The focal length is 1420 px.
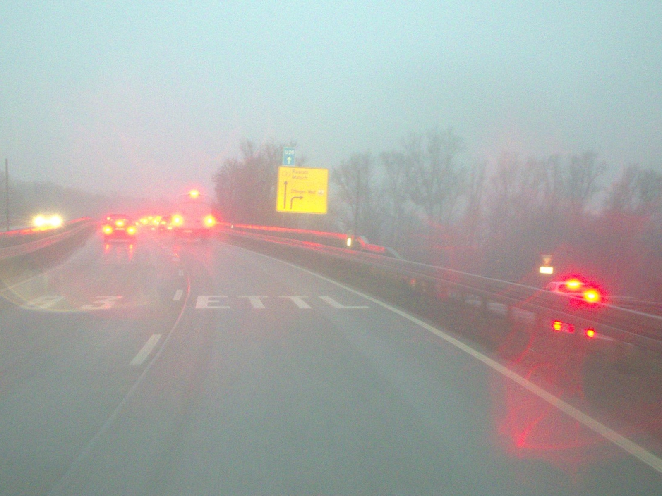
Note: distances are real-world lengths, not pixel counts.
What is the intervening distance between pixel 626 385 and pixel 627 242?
63539mm

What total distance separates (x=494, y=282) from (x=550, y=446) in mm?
66243

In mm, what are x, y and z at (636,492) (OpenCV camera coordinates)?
(1735, 1380, 8080)

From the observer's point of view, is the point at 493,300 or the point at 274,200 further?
the point at 493,300

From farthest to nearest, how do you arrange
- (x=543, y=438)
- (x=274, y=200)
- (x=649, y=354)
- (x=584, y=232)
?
(x=584, y=232) > (x=274, y=200) > (x=649, y=354) > (x=543, y=438)

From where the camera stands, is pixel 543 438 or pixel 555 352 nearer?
pixel 543 438

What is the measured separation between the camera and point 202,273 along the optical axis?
69.0 metres

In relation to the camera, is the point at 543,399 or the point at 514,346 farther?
the point at 514,346

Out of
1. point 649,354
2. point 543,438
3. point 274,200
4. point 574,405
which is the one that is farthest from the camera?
point 274,200

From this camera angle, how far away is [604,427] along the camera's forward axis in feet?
34.5

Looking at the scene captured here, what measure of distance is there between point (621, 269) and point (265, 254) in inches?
755

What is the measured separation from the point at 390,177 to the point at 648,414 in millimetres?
58529

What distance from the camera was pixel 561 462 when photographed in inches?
356

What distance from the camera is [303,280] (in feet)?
228

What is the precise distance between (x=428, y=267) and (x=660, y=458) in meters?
60.3

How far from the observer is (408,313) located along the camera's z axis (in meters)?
69.3

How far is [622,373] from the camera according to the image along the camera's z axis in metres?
14.5

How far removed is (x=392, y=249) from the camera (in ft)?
228

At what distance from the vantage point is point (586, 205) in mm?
74985

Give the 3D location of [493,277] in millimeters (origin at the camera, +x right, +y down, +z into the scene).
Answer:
(8658, 1556, 75772)

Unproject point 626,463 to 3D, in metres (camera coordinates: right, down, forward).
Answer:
(1.91, 1.39, 9.21)

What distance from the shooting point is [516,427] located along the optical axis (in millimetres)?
10598

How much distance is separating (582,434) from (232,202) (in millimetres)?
59261
